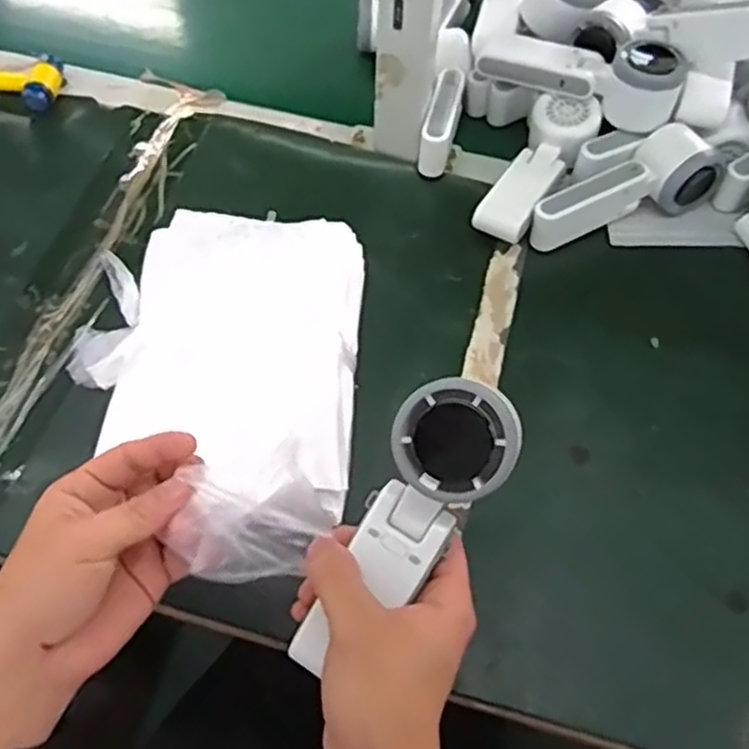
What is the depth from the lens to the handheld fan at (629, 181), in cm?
59.6
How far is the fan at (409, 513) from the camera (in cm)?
35.6
